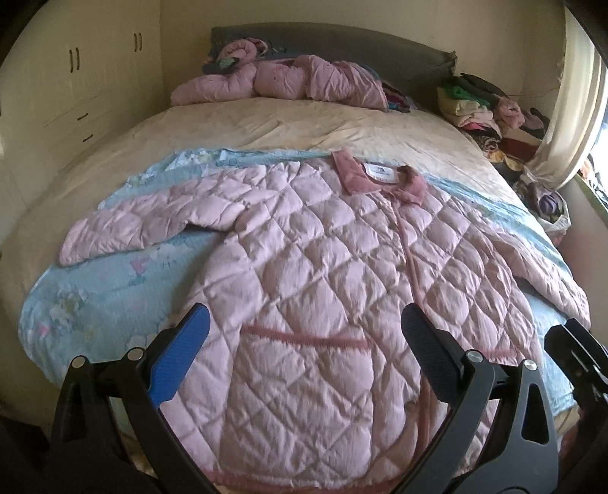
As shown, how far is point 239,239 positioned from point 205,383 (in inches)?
8.35

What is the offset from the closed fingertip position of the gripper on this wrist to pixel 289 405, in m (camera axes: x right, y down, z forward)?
(-0.013, 0.120, 0.053)

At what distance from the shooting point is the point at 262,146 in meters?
0.652

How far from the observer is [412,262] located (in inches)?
13.26

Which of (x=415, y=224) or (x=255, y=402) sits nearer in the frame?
(x=255, y=402)

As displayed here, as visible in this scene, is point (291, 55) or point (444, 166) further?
point (291, 55)

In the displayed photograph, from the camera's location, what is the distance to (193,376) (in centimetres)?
19.2

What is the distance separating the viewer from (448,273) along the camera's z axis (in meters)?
0.321

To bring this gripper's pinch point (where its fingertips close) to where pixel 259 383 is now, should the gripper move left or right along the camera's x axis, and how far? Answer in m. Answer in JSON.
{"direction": "left", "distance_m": 0.043}

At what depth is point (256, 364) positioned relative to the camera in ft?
0.687

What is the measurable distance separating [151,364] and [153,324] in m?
0.256

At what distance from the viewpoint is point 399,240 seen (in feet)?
1.245

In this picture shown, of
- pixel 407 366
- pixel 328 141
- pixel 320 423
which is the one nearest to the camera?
pixel 320 423

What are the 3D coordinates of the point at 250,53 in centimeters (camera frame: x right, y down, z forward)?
(-35.5, -127.3, 116.1)

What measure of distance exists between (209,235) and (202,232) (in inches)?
0.68

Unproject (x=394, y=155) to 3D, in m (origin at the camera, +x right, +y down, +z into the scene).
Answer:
(0.303, -0.291, 0.700)

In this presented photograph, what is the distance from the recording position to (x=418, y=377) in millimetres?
207

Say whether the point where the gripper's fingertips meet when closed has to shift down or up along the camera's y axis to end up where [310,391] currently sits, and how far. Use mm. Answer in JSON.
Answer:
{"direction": "down", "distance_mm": 110}

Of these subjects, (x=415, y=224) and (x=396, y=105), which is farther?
(x=396, y=105)

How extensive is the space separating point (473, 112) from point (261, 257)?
5.793 ft

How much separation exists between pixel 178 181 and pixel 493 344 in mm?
698

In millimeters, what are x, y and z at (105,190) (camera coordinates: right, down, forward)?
(-580, -151, 488)

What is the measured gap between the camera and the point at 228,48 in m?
1.123

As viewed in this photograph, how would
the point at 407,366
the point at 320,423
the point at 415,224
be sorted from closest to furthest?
the point at 320,423 → the point at 407,366 → the point at 415,224

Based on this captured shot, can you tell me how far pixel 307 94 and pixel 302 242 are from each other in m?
1.200

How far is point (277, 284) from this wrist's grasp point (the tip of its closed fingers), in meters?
0.159

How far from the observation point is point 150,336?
23.9 cm
